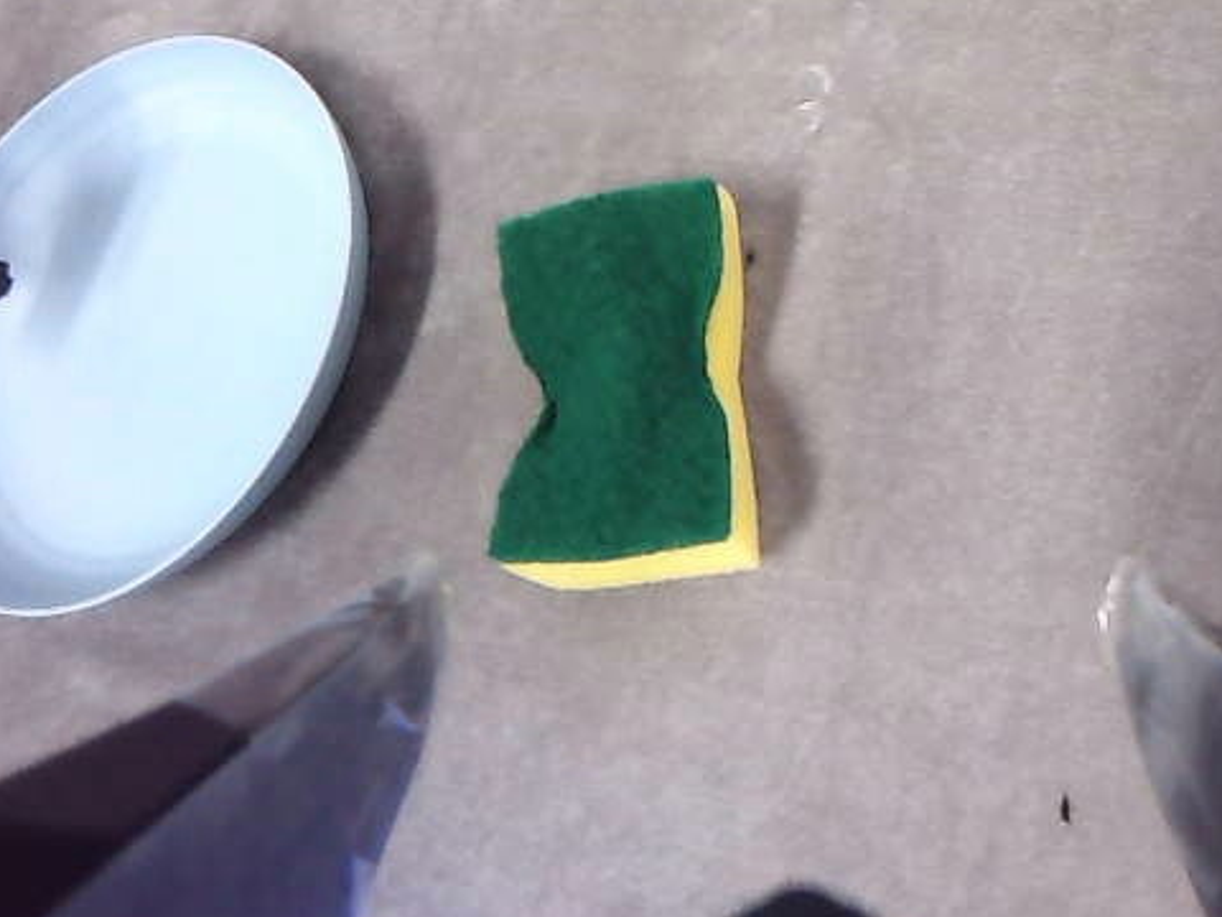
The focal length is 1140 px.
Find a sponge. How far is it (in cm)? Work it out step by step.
Position in the image: (625, 385)
Opposite edges: (608, 191), (626, 583)
Apparent size = √((626 − 608)² + (583 − 191)²) = 392 px
True size ≈ 10.4 cm
Distance from the camera = focal length × true size ÷ apparent size = 1140 × 10.4 ÷ 392 = 30.2 cm
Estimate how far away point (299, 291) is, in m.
0.377
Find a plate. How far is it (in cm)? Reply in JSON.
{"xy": [141, 314], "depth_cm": 39.9}
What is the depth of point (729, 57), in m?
0.354
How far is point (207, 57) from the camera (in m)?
0.410
